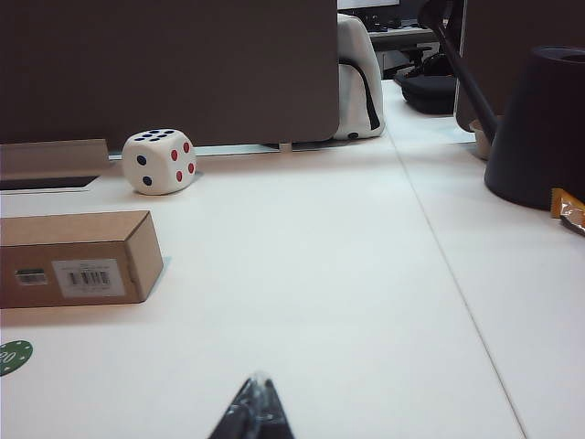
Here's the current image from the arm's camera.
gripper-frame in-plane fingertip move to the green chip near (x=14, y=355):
left by 22 centimetres / down by 19 centimetres
